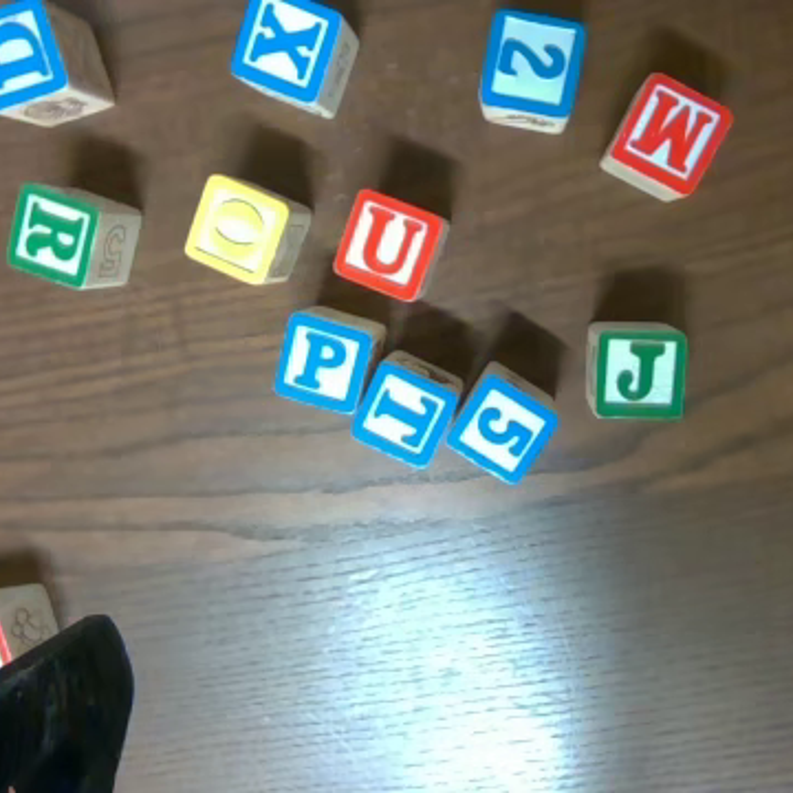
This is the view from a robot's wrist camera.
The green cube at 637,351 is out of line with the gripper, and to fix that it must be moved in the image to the left.
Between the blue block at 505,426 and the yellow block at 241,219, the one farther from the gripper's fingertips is the yellow block.
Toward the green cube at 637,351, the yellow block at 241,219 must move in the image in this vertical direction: down.
